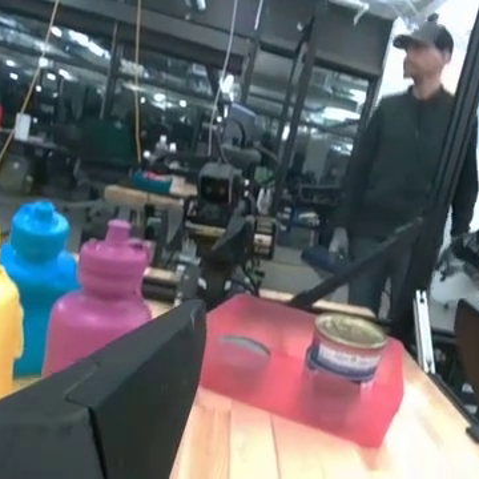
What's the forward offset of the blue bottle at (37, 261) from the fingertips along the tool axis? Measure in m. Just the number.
0.276

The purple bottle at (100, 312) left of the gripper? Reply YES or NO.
YES

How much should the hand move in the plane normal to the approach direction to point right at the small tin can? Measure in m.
right by 0.041; down by 0.207

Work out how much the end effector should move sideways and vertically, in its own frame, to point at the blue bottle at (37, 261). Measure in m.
left by 0.258; down by 0.098

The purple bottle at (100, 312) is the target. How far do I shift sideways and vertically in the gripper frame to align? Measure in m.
left by 0.154; down by 0.096

